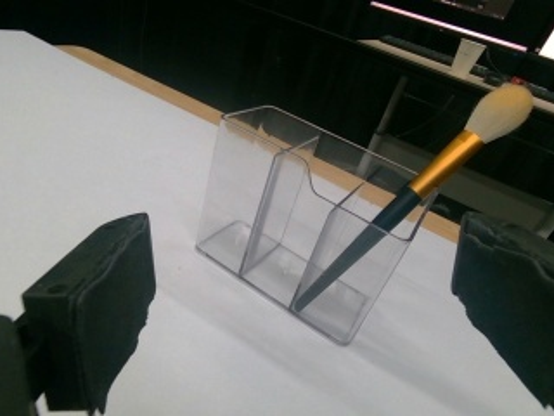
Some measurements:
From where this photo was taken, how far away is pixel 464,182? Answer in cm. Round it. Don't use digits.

One hundred sixty-nine centimetres

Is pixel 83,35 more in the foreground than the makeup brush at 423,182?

No

